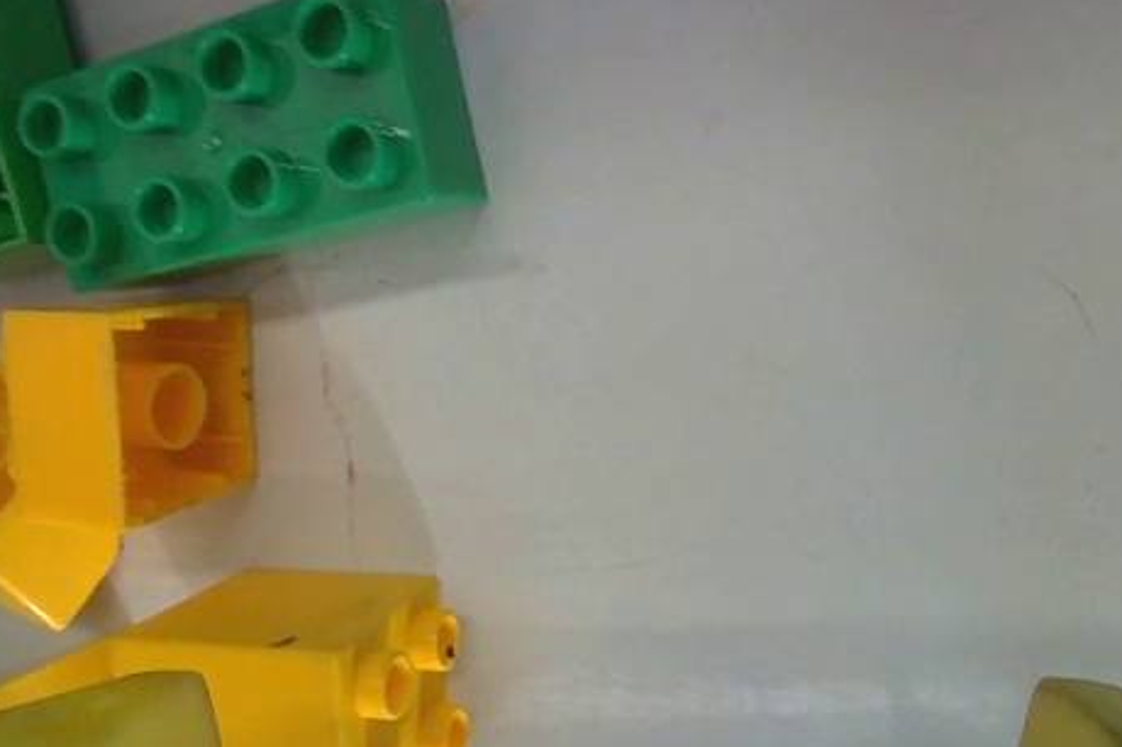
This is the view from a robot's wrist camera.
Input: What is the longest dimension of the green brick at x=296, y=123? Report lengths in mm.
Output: 65 millimetres
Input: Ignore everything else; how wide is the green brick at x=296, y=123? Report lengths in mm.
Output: 31 millimetres
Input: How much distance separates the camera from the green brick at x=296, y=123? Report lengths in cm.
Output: 13.1 centimetres
